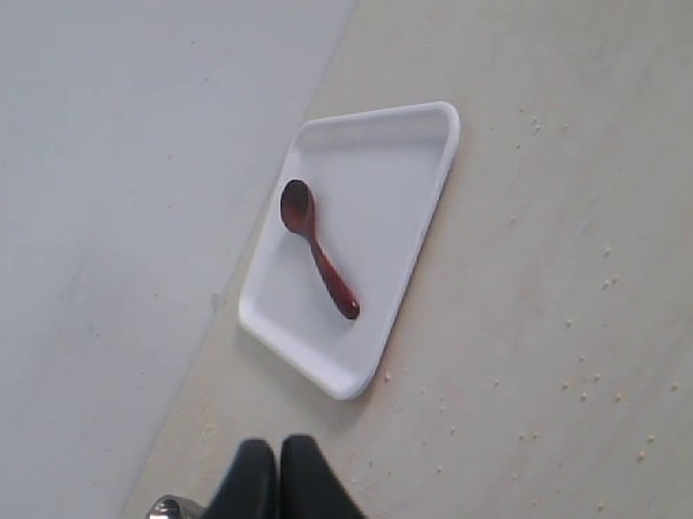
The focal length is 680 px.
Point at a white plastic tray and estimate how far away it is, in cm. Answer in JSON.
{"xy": [375, 167], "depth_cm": 50.4}
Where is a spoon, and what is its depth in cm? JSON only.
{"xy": [297, 200], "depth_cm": 59.1}
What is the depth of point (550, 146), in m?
0.346
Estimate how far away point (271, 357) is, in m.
0.566
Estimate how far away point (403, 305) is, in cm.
41.7
